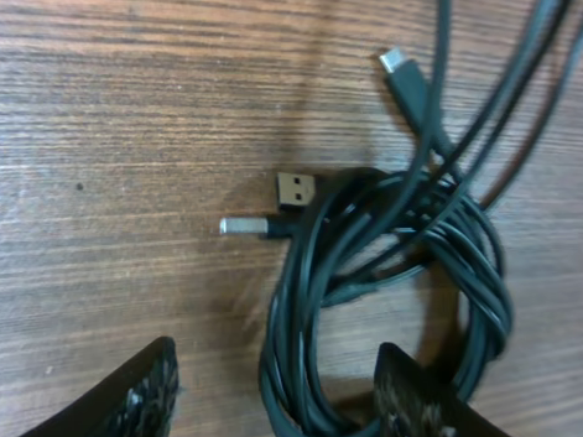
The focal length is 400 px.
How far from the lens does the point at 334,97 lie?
13.5cm

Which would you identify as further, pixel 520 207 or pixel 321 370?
pixel 520 207

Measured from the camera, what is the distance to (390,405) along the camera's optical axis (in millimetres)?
83

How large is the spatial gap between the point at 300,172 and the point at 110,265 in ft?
0.214

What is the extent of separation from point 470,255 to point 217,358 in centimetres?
9.5

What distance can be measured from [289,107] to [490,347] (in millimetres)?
117

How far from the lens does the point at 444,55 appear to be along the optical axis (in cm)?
14.5

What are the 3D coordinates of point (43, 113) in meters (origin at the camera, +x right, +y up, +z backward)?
(-0.067, 0.029, -0.107)

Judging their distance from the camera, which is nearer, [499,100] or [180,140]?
[180,140]

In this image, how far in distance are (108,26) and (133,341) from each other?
0.092 metres

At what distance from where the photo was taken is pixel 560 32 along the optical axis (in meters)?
0.165

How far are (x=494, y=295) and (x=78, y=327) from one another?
0.459ft

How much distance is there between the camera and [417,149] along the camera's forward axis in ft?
0.459

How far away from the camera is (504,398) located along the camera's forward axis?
0.579 feet

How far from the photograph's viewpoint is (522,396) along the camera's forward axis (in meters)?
0.181

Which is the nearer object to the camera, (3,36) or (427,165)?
(3,36)

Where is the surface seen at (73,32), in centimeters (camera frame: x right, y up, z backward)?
(-5.9, 5.1, -10.7)

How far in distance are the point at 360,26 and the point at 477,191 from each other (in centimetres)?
7.7

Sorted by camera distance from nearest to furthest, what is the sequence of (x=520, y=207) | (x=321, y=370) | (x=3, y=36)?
1. (x=3, y=36)
2. (x=321, y=370)
3. (x=520, y=207)

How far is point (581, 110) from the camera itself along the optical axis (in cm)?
17.4

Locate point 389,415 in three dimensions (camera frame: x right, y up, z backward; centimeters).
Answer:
(2.1, -4.1, -8.4)

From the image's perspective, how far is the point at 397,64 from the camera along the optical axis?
14.1cm

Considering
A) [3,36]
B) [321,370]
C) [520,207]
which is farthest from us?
[520,207]
